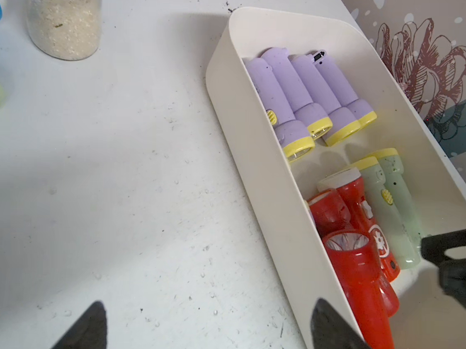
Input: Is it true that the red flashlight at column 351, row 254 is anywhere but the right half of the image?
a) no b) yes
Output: a)
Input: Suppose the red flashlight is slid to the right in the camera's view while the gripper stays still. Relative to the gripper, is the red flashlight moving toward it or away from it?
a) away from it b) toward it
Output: a)
